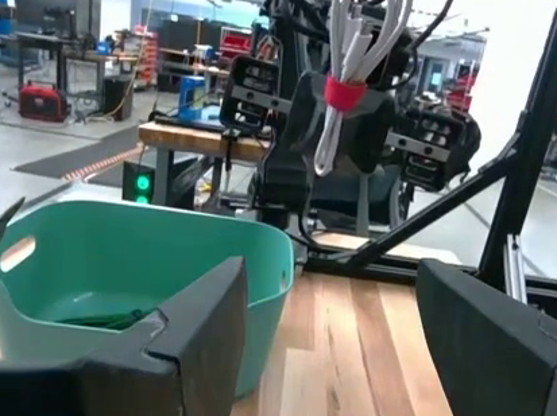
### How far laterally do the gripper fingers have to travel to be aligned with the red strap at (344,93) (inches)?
right 0.7

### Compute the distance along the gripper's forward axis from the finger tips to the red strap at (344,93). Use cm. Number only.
20.9

